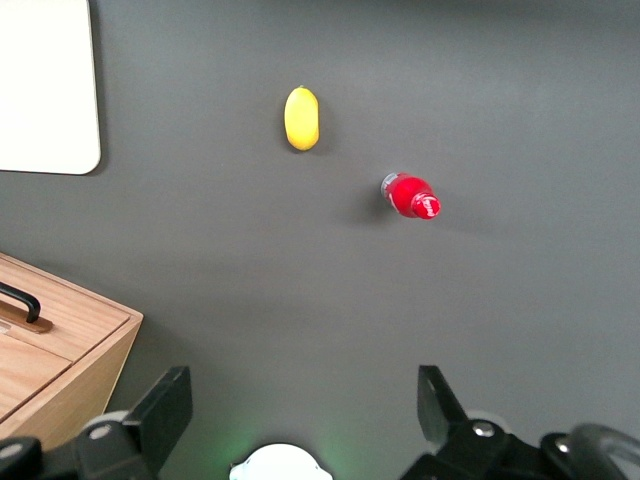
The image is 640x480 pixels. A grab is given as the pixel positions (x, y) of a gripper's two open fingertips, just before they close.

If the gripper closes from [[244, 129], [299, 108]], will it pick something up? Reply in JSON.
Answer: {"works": false, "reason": "finger_hits_object"}

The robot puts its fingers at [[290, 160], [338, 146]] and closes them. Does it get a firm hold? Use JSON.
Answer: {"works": false, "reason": "slips"}

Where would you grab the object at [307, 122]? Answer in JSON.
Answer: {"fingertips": [[279, 120], [324, 120]]}

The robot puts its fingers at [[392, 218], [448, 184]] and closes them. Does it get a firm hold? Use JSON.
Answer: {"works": true}

